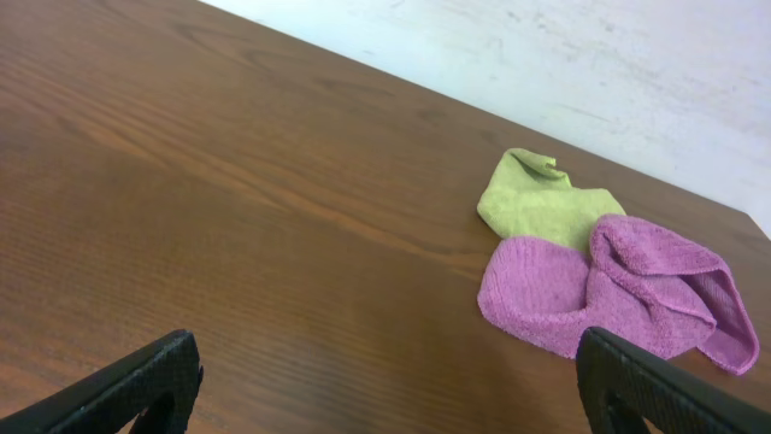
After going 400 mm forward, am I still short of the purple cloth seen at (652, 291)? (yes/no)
No.

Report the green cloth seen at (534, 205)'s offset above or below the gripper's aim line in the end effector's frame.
Down: 80 mm.

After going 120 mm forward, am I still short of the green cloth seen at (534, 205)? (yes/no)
Yes.

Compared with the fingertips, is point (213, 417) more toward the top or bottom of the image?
Bottom.

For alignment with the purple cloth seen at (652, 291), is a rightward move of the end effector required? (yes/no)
Yes.

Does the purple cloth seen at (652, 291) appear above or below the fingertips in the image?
Above.

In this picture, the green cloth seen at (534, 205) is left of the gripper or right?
Right.

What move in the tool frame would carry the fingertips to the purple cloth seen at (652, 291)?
Right: 217 mm, down: 114 mm, forward: 189 mm.

